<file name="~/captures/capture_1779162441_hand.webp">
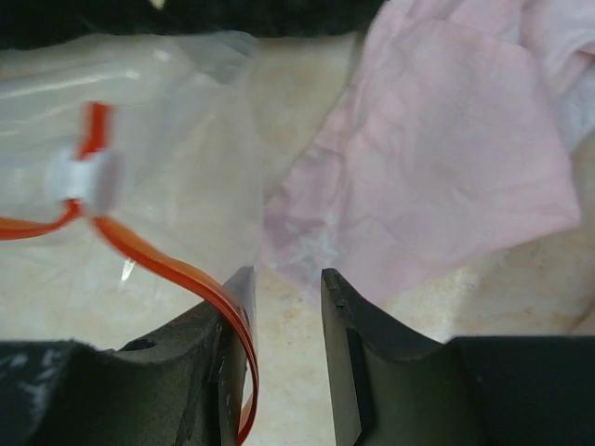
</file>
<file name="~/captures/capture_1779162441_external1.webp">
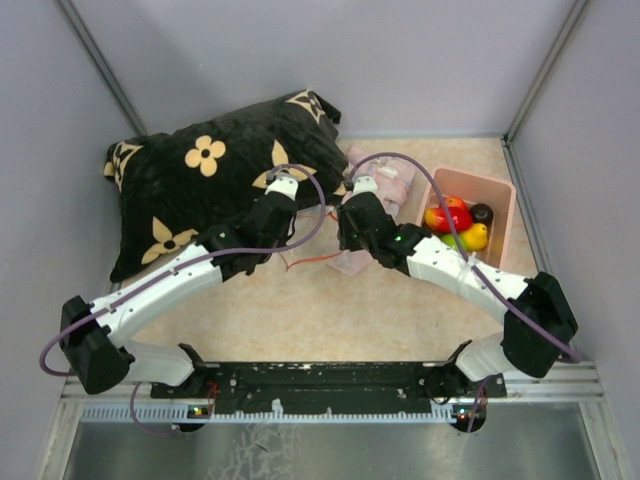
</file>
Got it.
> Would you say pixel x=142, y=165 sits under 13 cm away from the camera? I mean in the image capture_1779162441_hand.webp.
no
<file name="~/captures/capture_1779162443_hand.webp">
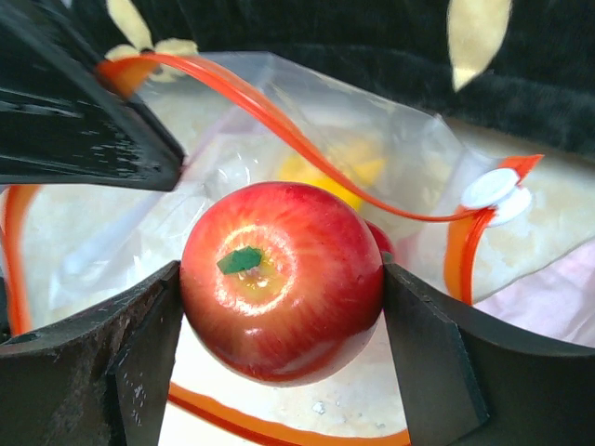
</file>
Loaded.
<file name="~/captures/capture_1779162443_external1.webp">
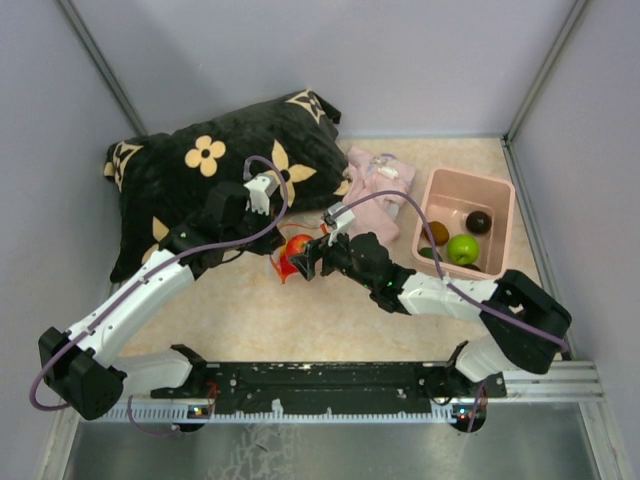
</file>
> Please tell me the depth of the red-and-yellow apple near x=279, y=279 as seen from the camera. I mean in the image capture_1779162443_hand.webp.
10.9 cm
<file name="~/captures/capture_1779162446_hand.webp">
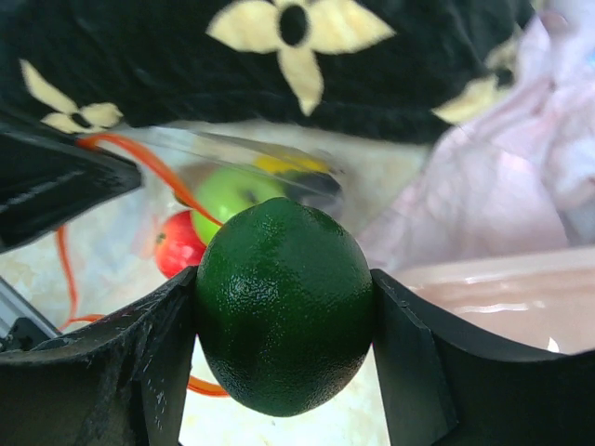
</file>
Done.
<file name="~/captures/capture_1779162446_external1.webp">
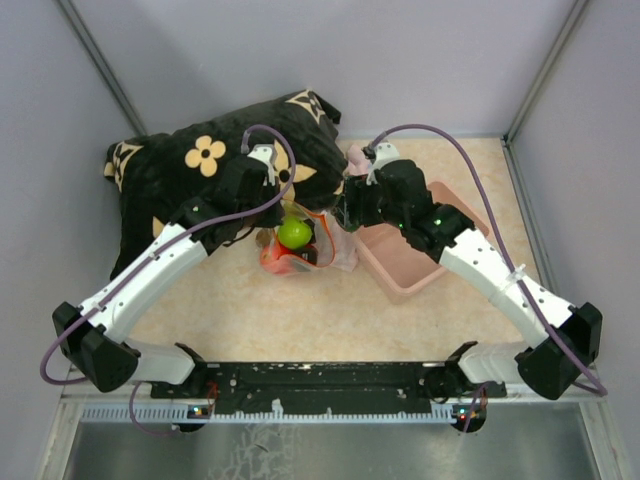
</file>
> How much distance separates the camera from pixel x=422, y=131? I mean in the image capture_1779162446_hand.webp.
35.0 cm
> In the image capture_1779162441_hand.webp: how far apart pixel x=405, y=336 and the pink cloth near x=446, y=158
15.9 cm
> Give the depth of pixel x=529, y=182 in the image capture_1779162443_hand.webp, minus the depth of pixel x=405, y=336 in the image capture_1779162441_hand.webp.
19.7 cm
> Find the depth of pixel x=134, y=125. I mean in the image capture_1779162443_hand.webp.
11.7 cm
